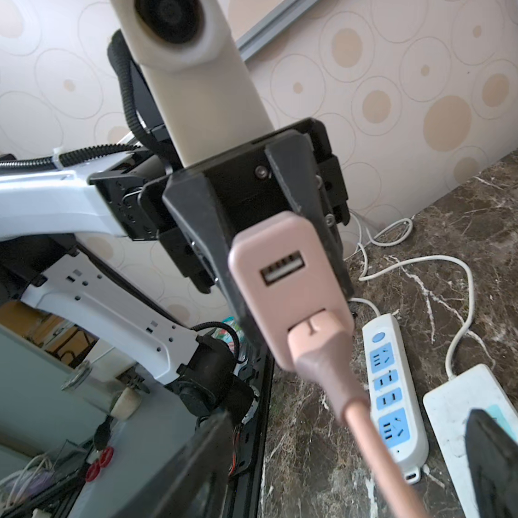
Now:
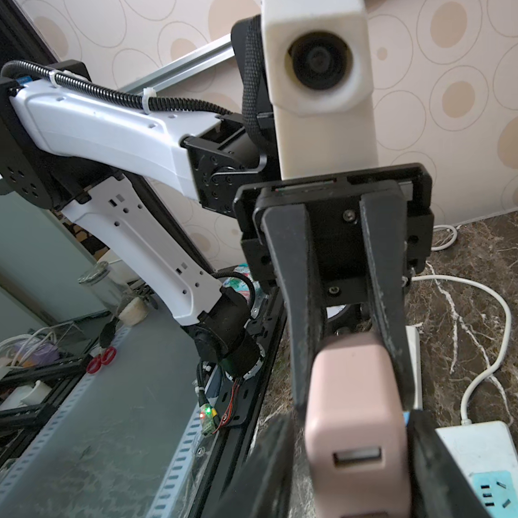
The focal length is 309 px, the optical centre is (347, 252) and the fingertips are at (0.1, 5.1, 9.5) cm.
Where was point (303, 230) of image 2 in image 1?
[206, 190]
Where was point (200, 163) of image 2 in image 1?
[111, 194]
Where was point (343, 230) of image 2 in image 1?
[259, 189]
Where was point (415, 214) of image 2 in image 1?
[321, 160]
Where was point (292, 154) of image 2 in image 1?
[182, 130]
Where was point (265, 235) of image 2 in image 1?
[171, 210]
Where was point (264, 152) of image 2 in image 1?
[168, 163]
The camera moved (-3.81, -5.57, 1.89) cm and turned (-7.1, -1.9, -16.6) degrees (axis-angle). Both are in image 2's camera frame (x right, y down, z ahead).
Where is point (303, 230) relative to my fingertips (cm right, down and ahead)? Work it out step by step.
In image 1: (206, 190)
Lens distortion: small
With the camera's turn undone = (206, 190) rotated by (7.1, 1.9, 16.6) degrees = (242, 113)
Shift in y = 113 - 230 = -117 px
Pixels from centre = 113 - 252 = -139 px
Depth = (focal length · move down - pixels from centre · move ahead) / shift = (309 · (-5.57) - (-139) · 1.89) / (-117) = (-1721.13 - (-262.71)) / (-117) = -1458.42 / (-117) = 12.5 cm
Right of the camera = (x - centre x) · depth / focal length = (303 - 347) · 12.5 / 309 = -1.8 cm
Down from the camera = (y - centre y) · depth / focal length = (230 - 252) · 12.5 / 309 = -0.9 cm
Offset = (right, down, depth) - fingertips = (-1.8, -0.9, 12.5) - (0.1, 5.1, 9.5) = (-1.9, -6.0, 3.0) cm
Between the fingers? no
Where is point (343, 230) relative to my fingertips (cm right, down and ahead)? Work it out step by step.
In image 1: (259, 189)
Lens distortion: small
With the camera's turn undone = (259, 189) rotated by (7.1, 1.9, 16.6) degrees = (295, 127)
Shift in y = 127 - 230 = -103 px
Pixels from centre = 127 - 252 = -125 px
Depth = (focal length · move down - pixels from centre · move ahead) / shift = (309 · (-5.57) - (-125) · 1.89) / (-103) = (-1721.13 - (-236.25)) / (-103) = -1484.88 / (-103) = 14.4 cm
Right of the camera = (x - centre x) · depth / focal length = (343 - 347) · 14.4 / 309 = -0.2 cm
Down from the camera = (y - centre y) · depth / focal length = (230 - 252) · 14.4 / 309 = -1.0 cm
Offset = (right, down, depth) - fingertips = (-0.2, -1.0, 14.4) - (0.1, 5.1, 9.5) = (-0.3, -6.1, 4.9) cm
Between the fingers? no
